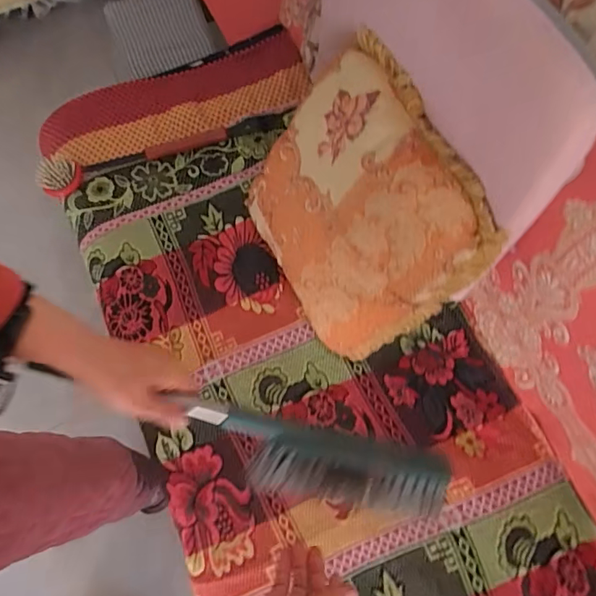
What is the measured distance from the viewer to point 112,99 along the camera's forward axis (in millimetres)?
991

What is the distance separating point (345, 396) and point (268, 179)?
36.4cm

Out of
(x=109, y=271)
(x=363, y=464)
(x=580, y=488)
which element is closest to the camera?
(x=363, y=464)

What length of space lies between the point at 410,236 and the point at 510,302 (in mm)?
198

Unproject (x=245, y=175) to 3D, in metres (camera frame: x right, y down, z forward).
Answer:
(-0.097, -0.225, 0.904)

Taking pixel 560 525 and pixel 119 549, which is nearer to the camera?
pixel 560 525

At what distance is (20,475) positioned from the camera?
1.754 ft

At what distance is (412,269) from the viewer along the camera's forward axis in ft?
2.006

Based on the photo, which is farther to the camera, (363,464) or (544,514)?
(544,514)

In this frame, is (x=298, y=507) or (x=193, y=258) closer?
(x=298, y=507)

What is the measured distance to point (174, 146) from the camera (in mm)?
929

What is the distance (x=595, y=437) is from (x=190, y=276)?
2.113 feet

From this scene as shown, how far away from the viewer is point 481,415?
753 millimetres

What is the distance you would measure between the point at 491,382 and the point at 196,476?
477 millimetres

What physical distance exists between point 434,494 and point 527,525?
11.52 inches

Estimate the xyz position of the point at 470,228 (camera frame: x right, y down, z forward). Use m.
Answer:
(0.197, -0.080, 0.563)

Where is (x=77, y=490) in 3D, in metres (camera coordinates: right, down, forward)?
(-0.272, 0.237, 0.607)

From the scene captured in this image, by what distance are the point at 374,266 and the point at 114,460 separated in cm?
45.0

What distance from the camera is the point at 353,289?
68.5cm

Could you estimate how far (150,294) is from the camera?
84.0cm

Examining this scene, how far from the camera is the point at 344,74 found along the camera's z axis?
641 millimetres

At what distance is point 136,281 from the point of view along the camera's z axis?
84.8cm

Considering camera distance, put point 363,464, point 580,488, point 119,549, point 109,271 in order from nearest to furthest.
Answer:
point 363,464, point 580,488, point 109,271, point 119,549
